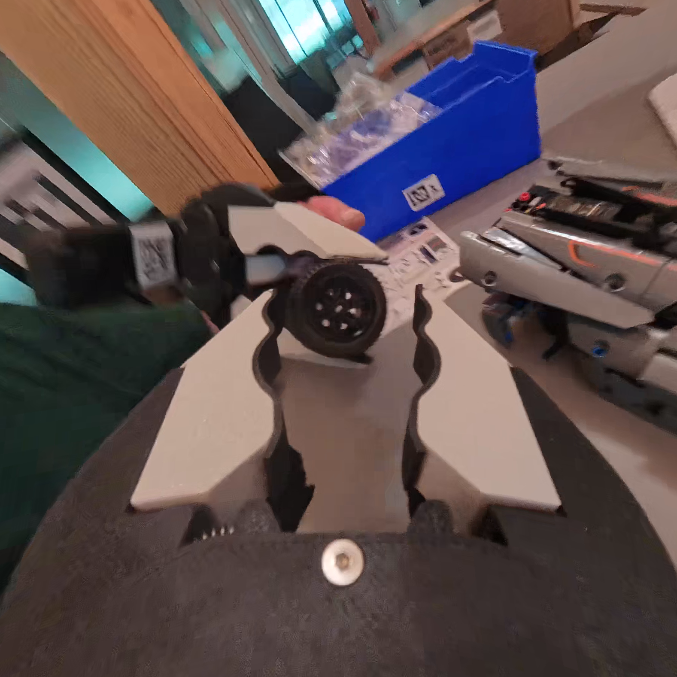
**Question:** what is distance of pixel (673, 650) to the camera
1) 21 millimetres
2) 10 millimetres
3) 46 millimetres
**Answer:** 3

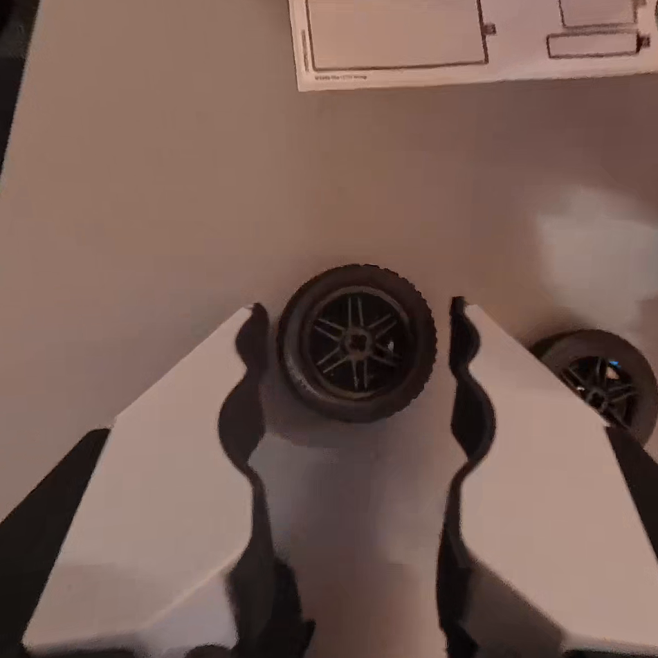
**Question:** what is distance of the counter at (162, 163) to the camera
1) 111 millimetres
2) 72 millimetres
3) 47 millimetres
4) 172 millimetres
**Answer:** 4

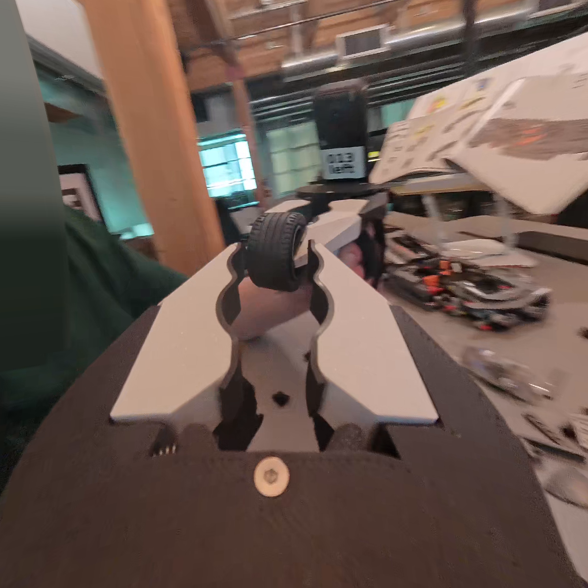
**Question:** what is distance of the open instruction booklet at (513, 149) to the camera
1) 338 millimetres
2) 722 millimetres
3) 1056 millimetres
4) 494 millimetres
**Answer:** 4

